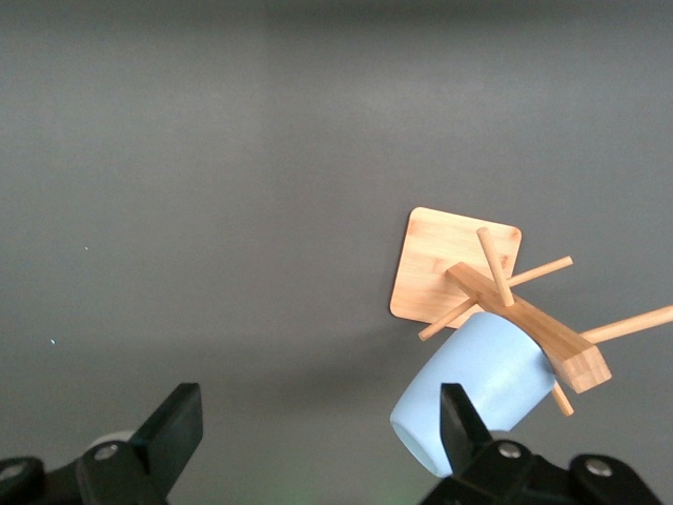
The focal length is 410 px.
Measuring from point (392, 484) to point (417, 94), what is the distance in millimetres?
587

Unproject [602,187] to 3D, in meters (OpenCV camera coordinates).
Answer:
(0.373, -0.094, 0.573)

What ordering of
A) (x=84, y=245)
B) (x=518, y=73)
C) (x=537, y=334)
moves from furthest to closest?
(x=84, y=245), (x=518, y=73), (x=537, y=334)

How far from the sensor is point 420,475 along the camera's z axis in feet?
2.06

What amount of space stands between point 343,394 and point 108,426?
0.37 m

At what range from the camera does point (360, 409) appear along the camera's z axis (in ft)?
2.03

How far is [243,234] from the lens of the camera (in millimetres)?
592

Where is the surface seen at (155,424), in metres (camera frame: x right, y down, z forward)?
(-0.056, 0.052, 0.123)

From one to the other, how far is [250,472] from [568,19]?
806 mm

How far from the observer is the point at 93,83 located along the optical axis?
57.2 centimetres

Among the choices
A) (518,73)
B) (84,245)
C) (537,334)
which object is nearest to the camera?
(537,334)

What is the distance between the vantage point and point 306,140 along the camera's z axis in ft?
1.88

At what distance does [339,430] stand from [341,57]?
54.8 centimetres

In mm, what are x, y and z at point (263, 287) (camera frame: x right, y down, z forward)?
(-112, 49, 601)

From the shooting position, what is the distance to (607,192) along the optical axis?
1.881ft

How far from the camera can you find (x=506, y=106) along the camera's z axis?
563 mm

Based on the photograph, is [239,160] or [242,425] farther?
[242,425]

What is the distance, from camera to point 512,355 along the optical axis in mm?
284

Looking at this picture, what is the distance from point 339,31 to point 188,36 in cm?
20.9

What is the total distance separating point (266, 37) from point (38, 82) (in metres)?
0.33

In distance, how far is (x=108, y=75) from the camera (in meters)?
0.57

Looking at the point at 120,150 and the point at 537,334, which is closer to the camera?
the point at 537,334
